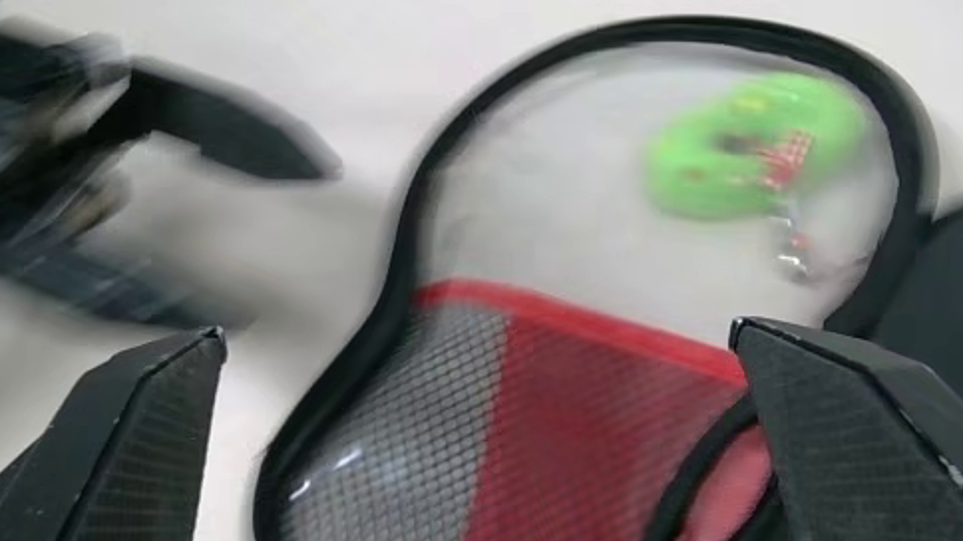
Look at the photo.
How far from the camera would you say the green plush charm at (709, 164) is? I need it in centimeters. Approximately 29.9 cm
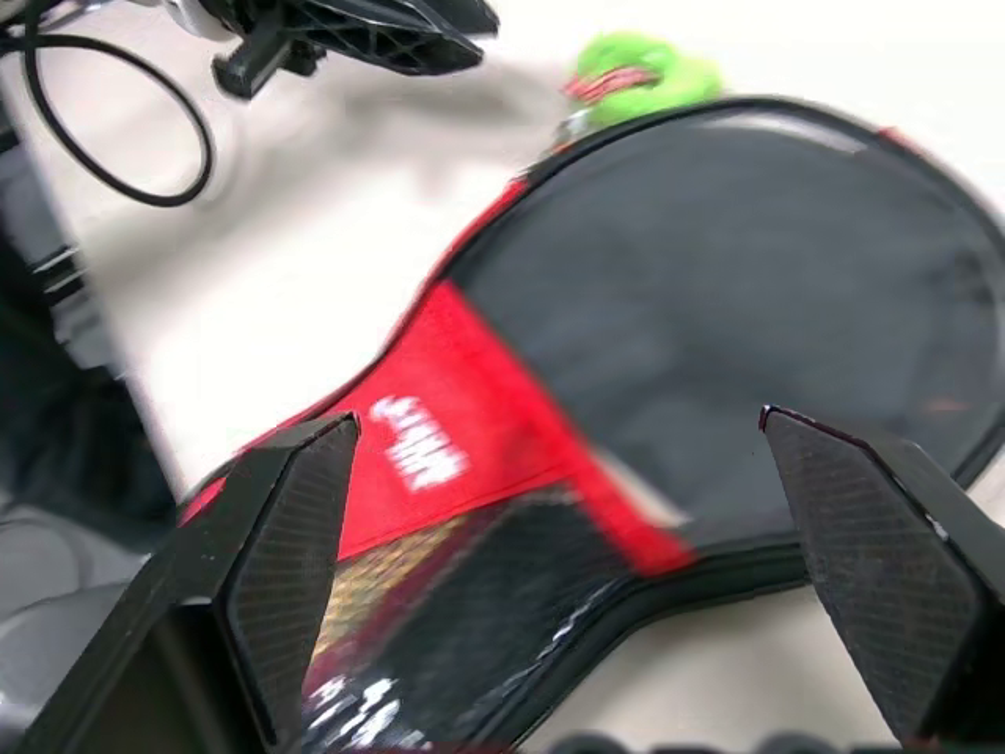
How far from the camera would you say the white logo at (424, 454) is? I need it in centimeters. Approximately 19.4 cm
